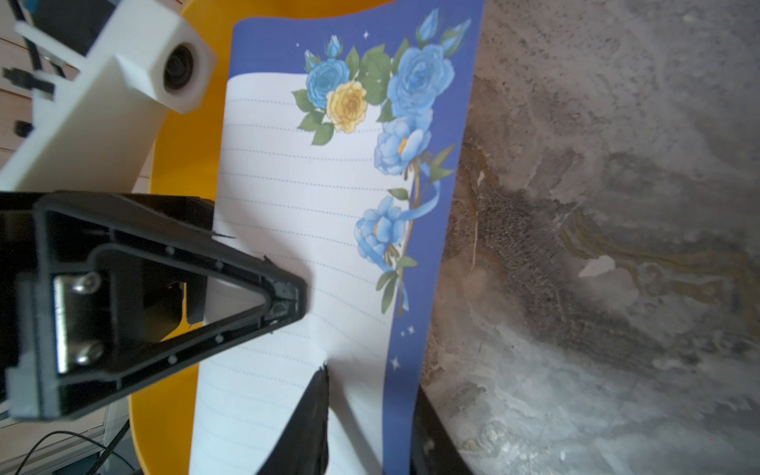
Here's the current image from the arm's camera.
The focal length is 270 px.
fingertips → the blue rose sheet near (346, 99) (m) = 0.094
